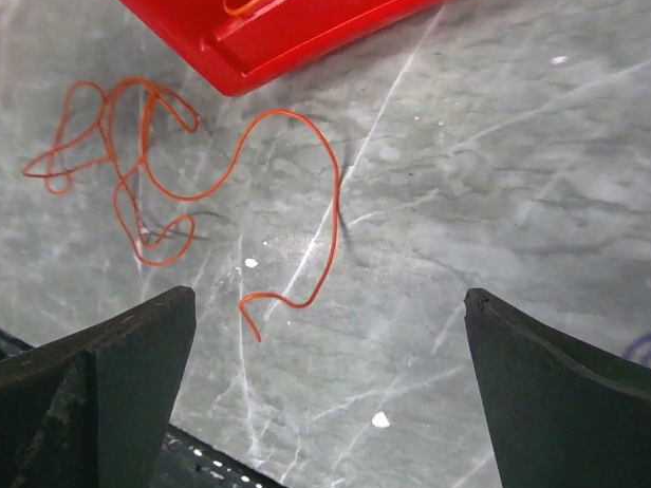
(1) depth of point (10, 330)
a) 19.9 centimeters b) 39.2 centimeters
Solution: b)
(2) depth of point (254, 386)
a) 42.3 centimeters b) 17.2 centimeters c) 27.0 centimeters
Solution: c)
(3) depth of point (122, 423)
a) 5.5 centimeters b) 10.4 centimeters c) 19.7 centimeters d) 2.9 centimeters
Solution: b)
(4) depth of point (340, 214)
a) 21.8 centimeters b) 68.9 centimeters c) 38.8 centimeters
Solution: a)
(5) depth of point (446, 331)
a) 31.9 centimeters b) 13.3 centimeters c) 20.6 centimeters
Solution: c)
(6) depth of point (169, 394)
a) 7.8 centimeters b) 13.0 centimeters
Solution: b)
